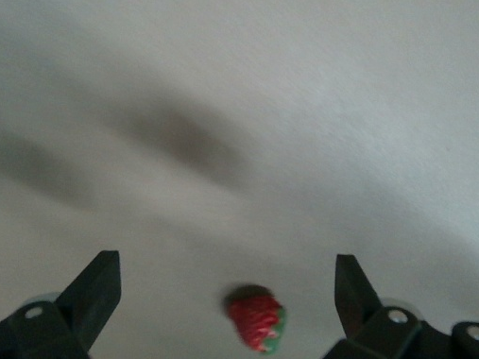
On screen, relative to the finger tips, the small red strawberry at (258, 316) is lower.
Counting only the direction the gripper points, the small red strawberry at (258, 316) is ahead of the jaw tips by 1.8 inches.
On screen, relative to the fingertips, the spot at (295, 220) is higher.
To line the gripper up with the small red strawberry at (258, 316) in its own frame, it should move 0.6 inches right and 1.9 inches down.
